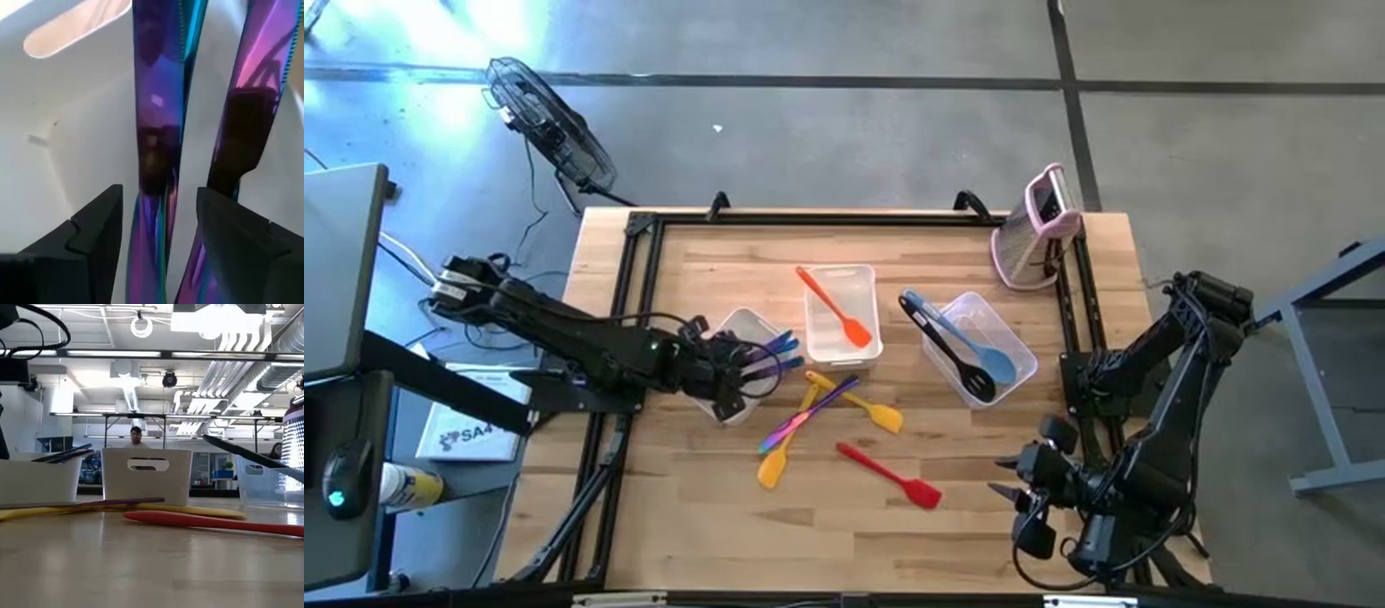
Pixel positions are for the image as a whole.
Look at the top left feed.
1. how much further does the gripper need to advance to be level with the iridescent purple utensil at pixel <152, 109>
Approximately 1.1 cm.
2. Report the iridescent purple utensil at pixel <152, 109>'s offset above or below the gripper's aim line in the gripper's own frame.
Up 3.5 cm.
